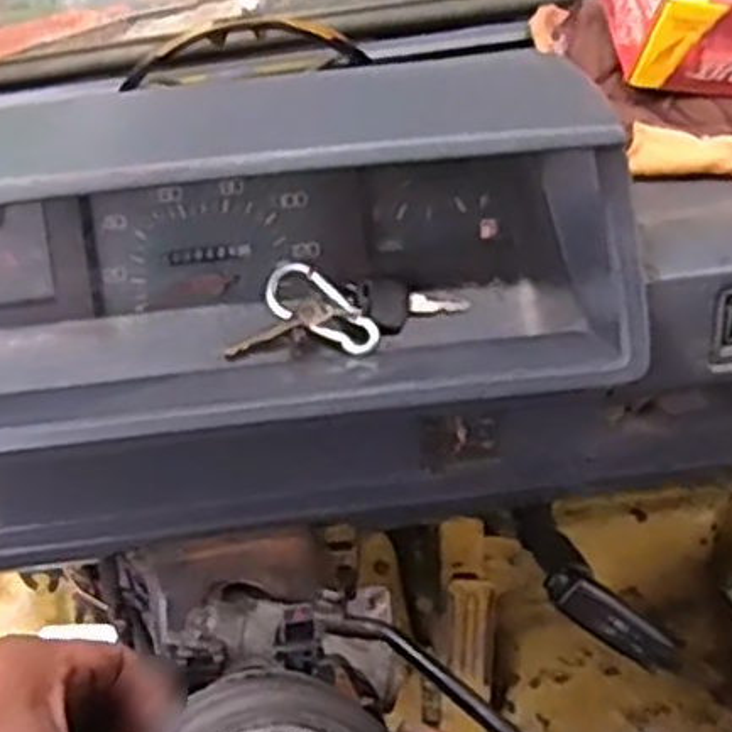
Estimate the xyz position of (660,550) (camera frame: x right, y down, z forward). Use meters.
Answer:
(0.305, 0.197, 1.194)

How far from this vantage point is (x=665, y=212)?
1.844ft

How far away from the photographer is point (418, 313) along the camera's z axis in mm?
539

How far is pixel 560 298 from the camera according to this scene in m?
0.55

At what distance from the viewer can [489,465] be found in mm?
626

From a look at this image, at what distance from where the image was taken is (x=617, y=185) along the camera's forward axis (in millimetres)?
503

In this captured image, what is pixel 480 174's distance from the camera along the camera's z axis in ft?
1.87

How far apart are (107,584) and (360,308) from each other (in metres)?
0.30

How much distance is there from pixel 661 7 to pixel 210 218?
0.24 meters

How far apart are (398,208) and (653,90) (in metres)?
0.15

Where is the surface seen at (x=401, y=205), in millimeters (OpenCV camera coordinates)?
(16, -81, 569)

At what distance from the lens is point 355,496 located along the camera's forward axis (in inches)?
24.06

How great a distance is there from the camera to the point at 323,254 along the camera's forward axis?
0.57 metres

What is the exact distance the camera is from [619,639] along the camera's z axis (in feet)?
2.31

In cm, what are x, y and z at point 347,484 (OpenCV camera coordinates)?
(-1.2, 6.7, 60.5)

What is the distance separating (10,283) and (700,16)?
0.36 meters

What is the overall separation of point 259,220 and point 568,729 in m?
0.72
